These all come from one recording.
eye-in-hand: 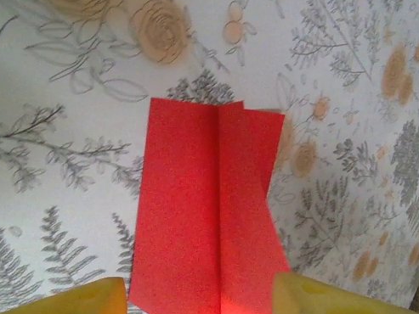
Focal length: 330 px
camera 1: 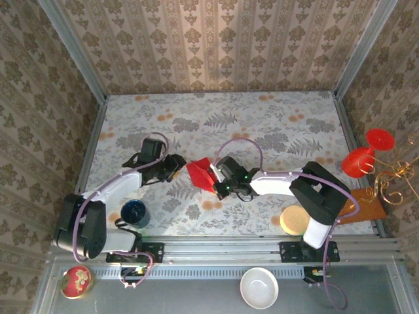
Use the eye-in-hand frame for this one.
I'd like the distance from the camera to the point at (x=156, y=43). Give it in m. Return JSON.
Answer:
{"answer_m": 0.143}
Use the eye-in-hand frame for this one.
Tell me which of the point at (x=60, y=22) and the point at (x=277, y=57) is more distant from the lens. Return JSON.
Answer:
{"answer": "point at (x=277, y=57)"}
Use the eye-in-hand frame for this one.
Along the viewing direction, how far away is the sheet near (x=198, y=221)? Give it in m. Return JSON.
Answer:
{"answer_m": 0.184}
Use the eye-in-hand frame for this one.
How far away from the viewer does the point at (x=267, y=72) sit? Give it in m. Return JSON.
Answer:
{"answer_m": 0.196}
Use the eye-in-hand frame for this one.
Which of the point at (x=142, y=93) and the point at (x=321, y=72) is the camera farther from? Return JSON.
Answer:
{"answer": "point at (x=321, y=72)"}
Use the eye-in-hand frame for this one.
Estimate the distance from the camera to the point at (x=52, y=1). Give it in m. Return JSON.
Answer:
{"answer_m": 0.112}
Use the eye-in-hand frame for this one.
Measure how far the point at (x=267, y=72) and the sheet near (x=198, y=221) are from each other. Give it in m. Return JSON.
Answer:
{"answer_m": 0.094}
